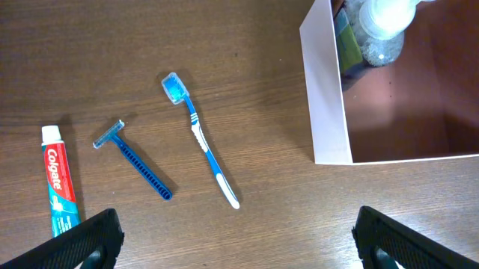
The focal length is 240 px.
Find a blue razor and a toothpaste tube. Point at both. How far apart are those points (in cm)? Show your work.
Blue razor: pixel (110, 135), depth ≈ 29.8 cm
Toothpaste tube: pixel (65, 216), depth ≈ 28.1 cm
Offset in the image plane ≈ 10.4 cm
Depth offset = 29.8 - 28.1 = 1.7 cm
Distance = √(offset in the image plane² + depth offset²) = √(10.4² + 1.7²) = 10.5 cm
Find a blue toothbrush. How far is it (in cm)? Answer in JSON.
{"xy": [174, 86], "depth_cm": 30.6}
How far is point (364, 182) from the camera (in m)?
0.320
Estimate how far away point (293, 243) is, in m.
0.306
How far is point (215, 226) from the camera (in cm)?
30.3
